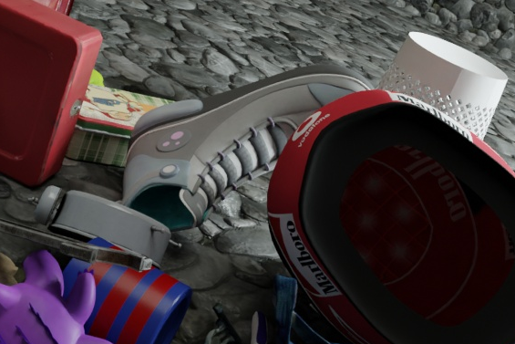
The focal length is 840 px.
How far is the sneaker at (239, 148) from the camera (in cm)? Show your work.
Edge pixels: (138, 212), (332, 65)
Actual size parallel to the image plane ≈ 22.5 cm
Size in pixels = √((332 - 138)² + (212 - 65)²) = 243 px
Depth = focal length × actual size / size in pixels = 840 × 22.5 / 243 = 77.8 cm
